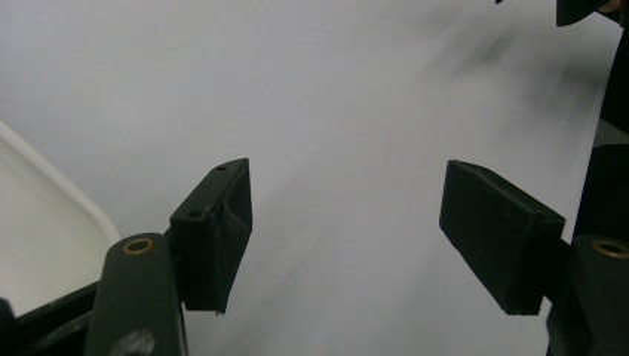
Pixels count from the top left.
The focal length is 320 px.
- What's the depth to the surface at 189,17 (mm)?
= 271
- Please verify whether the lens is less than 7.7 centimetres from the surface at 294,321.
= no
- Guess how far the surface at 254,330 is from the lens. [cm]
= 15.6
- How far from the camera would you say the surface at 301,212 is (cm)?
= 19.5
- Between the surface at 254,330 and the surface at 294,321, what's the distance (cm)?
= 2.0
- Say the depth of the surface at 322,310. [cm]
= 16.7
